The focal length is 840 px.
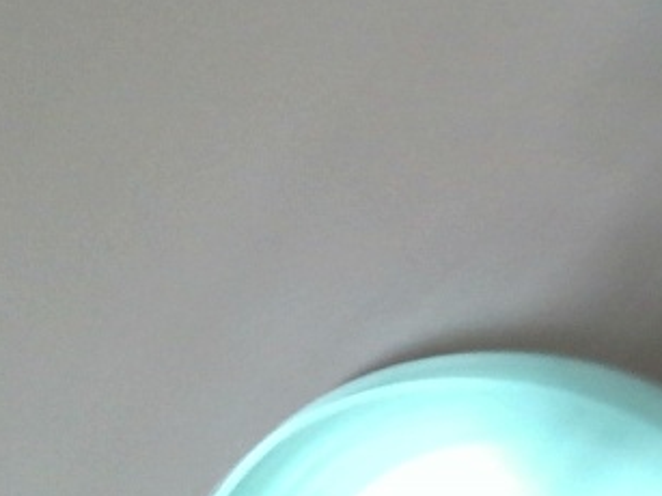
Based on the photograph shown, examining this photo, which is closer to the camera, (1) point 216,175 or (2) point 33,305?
(1) point 216,175

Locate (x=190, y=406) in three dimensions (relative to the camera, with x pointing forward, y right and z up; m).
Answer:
(0.275, -0.044, -0.051)

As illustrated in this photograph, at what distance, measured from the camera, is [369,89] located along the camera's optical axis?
250 millimetres

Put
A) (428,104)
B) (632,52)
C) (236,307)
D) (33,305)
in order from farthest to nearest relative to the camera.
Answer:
(33,305)
(236,307)
(428,104)
(632,52)

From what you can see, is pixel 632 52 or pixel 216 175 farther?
pixel 216 175

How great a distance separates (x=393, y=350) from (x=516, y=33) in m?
0.097

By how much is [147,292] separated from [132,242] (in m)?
0.016

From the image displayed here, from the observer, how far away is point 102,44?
28.0cm

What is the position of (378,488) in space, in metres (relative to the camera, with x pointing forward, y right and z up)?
(0.248, 0.014, -0.072)

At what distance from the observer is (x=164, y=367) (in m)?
0.277

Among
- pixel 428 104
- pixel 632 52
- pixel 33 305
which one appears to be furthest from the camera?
pixel 33 305

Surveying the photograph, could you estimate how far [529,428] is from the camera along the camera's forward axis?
9.06 inches

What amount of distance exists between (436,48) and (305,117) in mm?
44

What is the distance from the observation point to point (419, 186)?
0.808 feet

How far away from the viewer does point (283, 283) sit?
26.2 centimetres

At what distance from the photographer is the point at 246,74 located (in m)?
0.264

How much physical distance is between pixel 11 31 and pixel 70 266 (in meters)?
0.075

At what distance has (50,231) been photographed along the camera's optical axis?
289 millimetres

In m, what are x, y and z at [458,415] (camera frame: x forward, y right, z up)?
(0.236, 0.036, -0.048)

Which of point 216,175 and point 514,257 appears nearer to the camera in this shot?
point 514,257

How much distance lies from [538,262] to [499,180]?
26 mm

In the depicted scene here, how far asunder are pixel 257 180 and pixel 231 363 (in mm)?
57

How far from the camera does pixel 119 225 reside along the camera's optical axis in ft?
0.920
